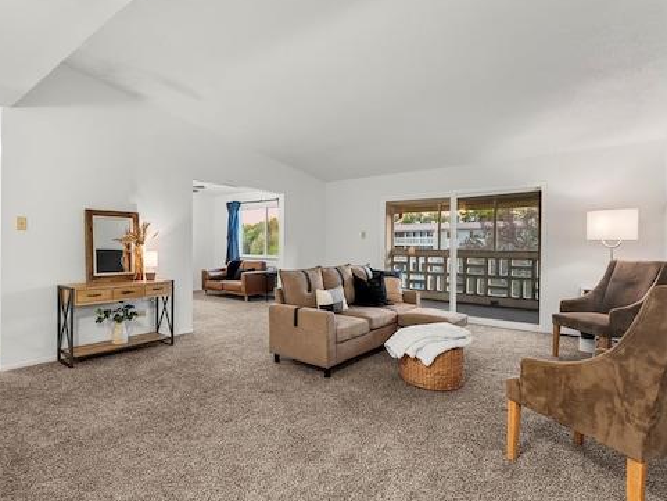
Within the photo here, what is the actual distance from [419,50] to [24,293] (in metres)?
4.14

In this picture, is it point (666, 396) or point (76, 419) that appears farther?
point (76, 419)

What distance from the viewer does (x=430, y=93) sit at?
4084 millimetres

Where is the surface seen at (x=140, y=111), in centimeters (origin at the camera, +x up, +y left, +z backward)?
(160, 223, -443)

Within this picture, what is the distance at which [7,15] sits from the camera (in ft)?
6.83

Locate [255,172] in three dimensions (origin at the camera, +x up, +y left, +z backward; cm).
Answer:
(118, 120, -599)

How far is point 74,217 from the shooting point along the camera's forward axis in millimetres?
3830

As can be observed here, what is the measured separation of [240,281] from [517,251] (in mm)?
5156

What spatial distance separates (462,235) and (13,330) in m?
5.65

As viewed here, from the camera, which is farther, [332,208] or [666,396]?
[332,208]

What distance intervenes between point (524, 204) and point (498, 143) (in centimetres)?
100

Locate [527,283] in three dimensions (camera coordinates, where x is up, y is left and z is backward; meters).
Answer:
(-0.45, -2.59, -5.72)

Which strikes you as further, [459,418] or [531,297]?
[531,297]

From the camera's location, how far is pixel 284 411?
2.75 m

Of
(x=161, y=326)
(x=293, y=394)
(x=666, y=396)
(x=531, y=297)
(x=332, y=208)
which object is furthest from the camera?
(x=332, y=208)

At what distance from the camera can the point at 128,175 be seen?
4.29 metres

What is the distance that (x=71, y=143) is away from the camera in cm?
381

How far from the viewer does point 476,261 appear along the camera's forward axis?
6044 mm

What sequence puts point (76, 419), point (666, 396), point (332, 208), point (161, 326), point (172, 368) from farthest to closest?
point (332, 208) → point (161, 326) → point (172, 368) → point (76, 419) → point (666, 396)

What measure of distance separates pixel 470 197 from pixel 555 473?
443cm

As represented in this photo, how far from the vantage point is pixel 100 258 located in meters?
4.00

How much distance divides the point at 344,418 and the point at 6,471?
6.28 feet

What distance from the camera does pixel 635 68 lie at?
351cm
